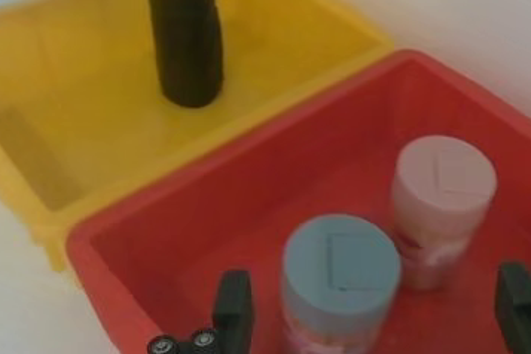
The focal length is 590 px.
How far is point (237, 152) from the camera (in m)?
0.317
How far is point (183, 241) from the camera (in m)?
0.318
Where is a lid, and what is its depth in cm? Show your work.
Pixel: (341, 262)
Endpoints: (341, 214), (341, 332)
Size in the image = 332 - 214 = 118 px
True size ≈ 5.0 cm
Depth = focal length × true size / size in the image = 590 × 5.0 / 118 = 25.0 cm
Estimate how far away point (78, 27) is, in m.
0.407
